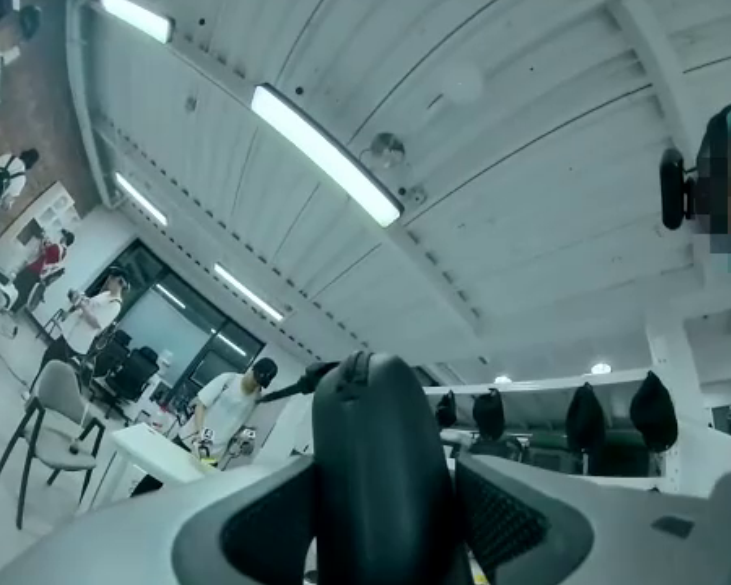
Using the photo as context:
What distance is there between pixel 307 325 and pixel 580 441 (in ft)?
13.045

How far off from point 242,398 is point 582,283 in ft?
8.825

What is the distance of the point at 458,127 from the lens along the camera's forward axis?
1309mm

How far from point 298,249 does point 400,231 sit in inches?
52.19

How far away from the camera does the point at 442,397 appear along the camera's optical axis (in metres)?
1.247

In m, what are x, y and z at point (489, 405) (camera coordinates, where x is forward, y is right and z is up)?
(0.968, 0.578, -0.510)

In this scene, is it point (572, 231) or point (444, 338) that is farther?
point (444, 338)

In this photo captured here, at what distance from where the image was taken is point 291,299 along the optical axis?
337.6 centimetres

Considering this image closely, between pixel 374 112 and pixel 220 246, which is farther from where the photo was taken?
pixel 220 246

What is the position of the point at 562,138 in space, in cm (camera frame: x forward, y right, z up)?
(105.0, 105.7, 90.9)

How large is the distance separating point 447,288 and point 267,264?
2406mm

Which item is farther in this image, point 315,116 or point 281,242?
point 281,242

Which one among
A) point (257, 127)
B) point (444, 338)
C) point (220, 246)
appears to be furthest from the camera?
point (220, 246)

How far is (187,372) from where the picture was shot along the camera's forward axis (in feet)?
12.474

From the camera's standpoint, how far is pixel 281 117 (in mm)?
1330

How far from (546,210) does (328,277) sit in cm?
223.9

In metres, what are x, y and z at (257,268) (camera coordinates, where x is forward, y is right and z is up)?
(3.231, -1.454, 0.345)

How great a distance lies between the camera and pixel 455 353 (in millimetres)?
2538

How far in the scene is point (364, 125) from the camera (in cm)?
155.0

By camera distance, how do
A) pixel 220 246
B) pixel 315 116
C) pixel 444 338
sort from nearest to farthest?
pixel 315 116 < pixel 444 338 < pixel 220 246

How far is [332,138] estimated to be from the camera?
136.1cm

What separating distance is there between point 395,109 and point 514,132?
711 mm

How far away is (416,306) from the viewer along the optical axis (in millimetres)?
2580
